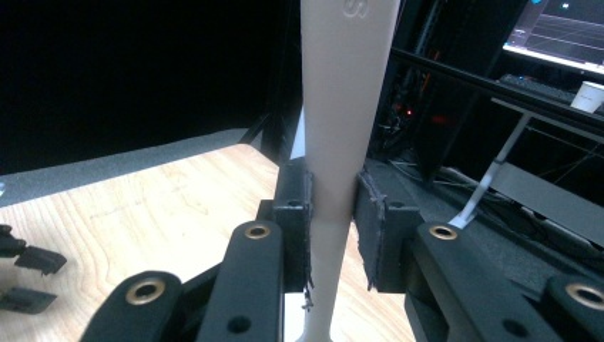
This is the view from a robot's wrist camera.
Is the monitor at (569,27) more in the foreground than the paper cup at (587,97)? no
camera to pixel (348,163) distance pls 8.6 cm
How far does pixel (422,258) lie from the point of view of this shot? 6.7 cm
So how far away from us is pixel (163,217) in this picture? 47.5 cm
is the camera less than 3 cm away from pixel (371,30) no
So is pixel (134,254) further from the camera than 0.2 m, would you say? yes
